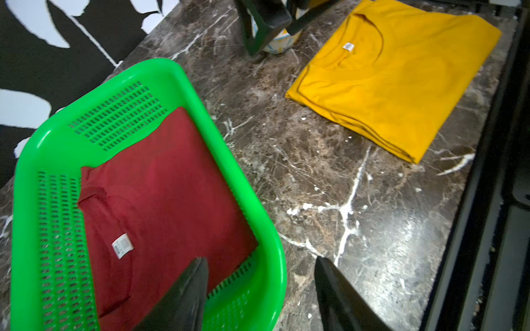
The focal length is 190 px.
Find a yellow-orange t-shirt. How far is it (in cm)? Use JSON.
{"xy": [389, 87], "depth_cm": 30.6}
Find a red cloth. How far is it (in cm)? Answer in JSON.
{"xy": [157, 194], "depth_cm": 29.3}
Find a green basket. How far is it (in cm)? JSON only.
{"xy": [114, 116], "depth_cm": 31.3}
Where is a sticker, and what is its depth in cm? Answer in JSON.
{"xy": [122, 245], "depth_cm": 26.6}
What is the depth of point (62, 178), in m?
0.293
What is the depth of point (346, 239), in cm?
24.7
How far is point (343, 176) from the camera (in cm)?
27.7
